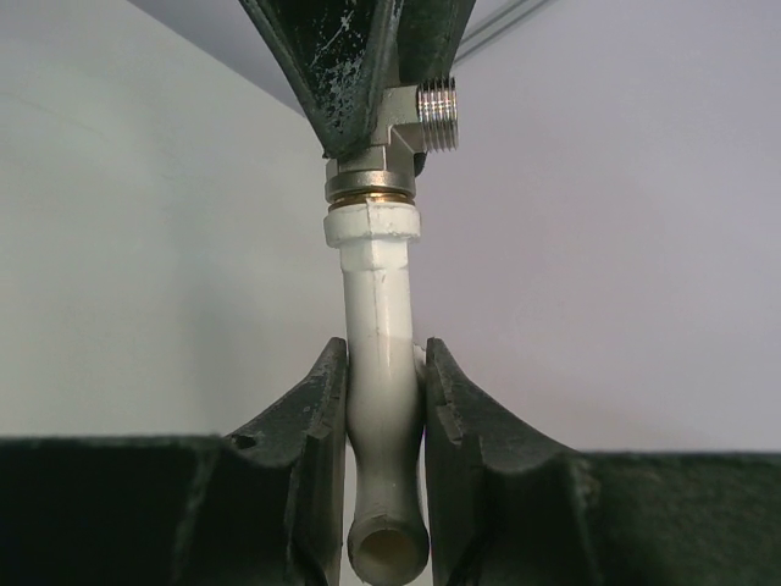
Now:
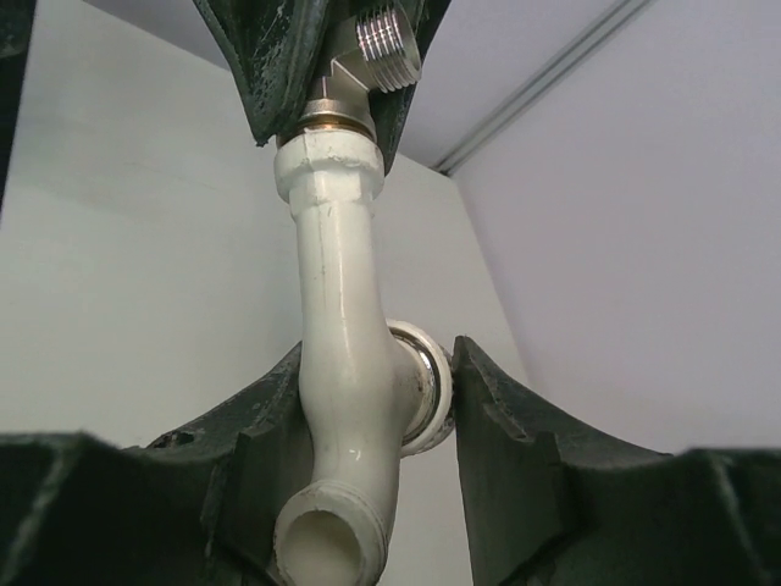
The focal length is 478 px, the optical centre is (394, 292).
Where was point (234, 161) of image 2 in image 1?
[109, 96]
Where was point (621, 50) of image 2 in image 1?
[520, 42]
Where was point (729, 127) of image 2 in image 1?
[603, 133]
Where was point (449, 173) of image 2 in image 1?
hidden
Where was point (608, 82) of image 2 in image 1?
[506, 71]
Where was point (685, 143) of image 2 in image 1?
[567, 141]
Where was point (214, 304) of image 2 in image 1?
[83, 264]
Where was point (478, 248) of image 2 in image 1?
hidden
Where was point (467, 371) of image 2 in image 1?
on the gripper
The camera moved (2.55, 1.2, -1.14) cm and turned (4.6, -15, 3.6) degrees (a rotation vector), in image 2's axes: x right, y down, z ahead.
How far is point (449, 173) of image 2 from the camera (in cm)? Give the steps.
Match in image 1: hidden, so can't triangulate
Estimated depth ≈ 101.0 cm
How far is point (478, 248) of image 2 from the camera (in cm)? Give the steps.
Match in image 1: hidden, so can't triangulate
Estimated depth ≈ 91.0 cm
